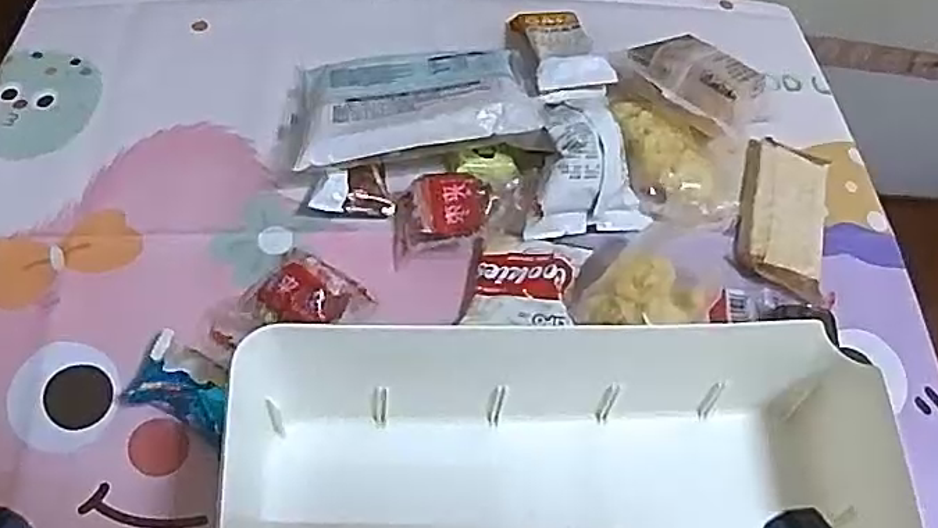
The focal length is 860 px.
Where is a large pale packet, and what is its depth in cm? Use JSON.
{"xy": [412, 113], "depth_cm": 52.4}
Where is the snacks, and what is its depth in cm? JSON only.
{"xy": [530, 182], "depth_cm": 50.5}
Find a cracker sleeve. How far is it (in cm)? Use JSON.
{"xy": [783, 210], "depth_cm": 48.8}
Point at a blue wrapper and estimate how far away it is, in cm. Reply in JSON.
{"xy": [175, 384], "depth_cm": 44.1}
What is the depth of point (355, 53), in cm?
59.7
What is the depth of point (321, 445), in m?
0.412
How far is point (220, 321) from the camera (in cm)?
46.5
